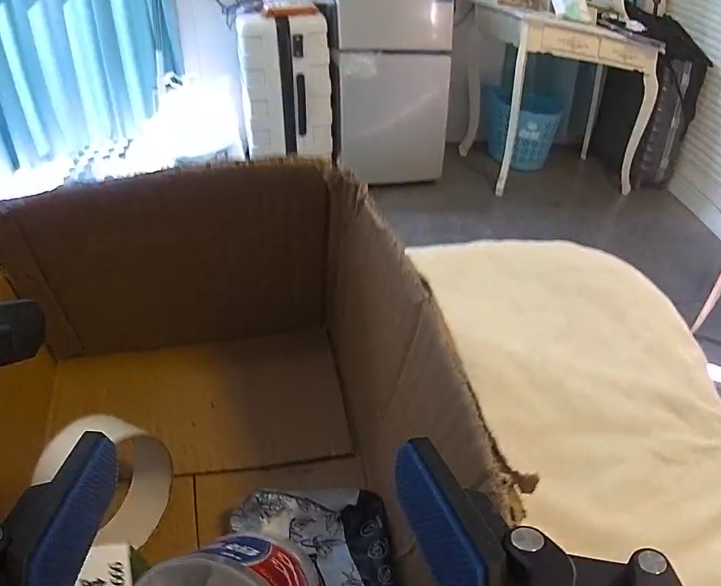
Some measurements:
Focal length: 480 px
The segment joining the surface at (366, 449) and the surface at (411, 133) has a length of 149 cm.
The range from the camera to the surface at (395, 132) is 159 cm.
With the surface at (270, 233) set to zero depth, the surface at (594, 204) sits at 152 cm.
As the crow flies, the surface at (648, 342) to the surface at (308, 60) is 129 cm.
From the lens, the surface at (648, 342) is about 37 cm away.
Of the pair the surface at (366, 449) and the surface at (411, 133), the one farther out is the surface at (411, 133).
